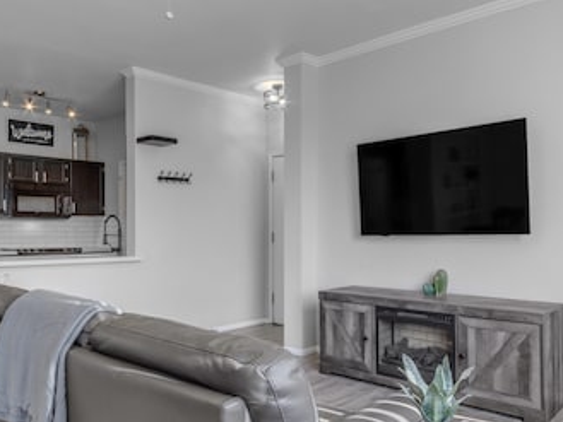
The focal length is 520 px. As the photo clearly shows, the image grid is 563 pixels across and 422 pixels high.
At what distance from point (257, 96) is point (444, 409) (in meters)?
5.25

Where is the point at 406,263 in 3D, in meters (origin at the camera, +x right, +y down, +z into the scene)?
(1.00, 0.43, 4.23)

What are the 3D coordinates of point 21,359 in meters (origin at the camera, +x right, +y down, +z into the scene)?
(-0.88, 0.50, 1.71)

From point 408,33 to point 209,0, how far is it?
5.31 ft

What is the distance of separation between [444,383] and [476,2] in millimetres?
3195

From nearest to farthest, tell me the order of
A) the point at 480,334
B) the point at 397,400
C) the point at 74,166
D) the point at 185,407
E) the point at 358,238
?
the point at 185,407 < the point at 397,400 < the point at 480,334 < the point at 358,238 < the point at 74,166

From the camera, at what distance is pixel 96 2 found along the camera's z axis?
3637mm

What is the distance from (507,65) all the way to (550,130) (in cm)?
56

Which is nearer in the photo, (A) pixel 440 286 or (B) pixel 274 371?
(B) pixel 274 371

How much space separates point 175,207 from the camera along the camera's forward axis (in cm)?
537

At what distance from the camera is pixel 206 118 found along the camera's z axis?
5710mm

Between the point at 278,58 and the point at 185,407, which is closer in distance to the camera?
the point at 185,407

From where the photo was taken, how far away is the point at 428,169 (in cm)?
402

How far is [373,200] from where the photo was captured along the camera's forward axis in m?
4.35

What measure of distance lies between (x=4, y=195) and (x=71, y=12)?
10.5ft

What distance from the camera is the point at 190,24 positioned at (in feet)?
13.2

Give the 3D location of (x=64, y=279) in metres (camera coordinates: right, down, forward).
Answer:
(-1.91, 0.60, 4.50)

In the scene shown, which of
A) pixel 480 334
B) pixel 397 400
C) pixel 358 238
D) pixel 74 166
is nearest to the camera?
pixel 397 400

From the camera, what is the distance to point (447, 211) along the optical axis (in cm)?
390

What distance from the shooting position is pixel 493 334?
326cm

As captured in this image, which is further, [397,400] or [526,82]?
[526,82]

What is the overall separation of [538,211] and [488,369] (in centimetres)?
112

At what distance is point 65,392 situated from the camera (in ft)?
5.12
